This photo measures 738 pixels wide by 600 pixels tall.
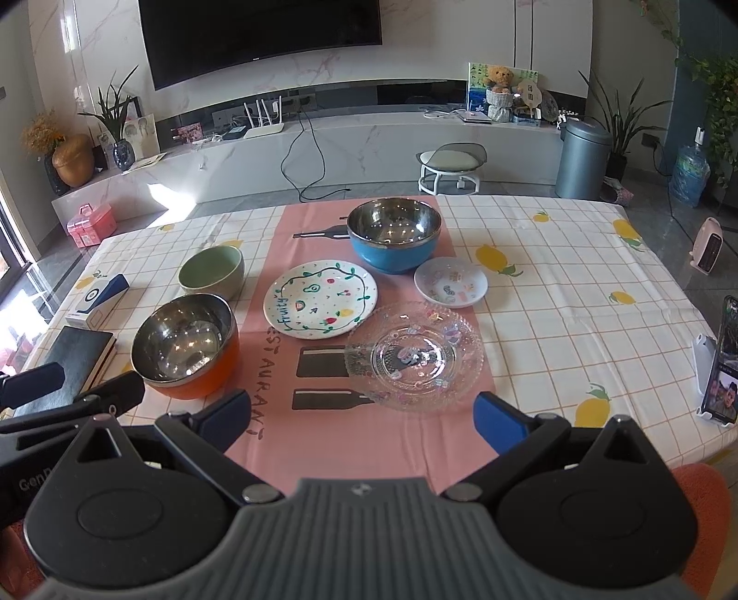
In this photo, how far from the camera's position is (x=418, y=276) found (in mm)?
446

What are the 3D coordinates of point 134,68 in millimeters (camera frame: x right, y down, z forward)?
(-1269, -1345, 1234)

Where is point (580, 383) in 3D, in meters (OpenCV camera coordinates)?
(0.241, 0.080, 0.323)

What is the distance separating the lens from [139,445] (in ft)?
0.243

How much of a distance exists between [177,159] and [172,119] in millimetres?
343

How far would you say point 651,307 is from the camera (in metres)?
0.388

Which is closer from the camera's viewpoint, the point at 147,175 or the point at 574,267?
the point at 574,267

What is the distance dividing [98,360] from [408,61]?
5.705 ft

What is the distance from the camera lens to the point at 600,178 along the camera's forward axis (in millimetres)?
1271

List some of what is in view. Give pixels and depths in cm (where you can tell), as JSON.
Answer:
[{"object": "green bowl", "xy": [211, 273]}, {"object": "stand", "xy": [703, 363]}, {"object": "blue steel bowl", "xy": [393, 233], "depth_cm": 47.6}, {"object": "orange steel bowl", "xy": [185, 346], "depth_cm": 35.6}, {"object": "clear glass plate", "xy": [414, 356]}, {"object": "small white dish", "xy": [451, 282], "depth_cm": 45.1}]

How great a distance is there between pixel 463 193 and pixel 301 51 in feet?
3.344

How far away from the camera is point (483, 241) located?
0.521 meters

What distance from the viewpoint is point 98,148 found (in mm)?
1559

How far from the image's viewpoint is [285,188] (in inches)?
64.10

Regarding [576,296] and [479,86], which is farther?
[479,86]

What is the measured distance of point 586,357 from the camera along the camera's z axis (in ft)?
1.140

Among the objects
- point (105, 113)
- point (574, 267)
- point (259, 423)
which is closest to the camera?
point (259, 423)

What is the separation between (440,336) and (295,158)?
142.4 cm
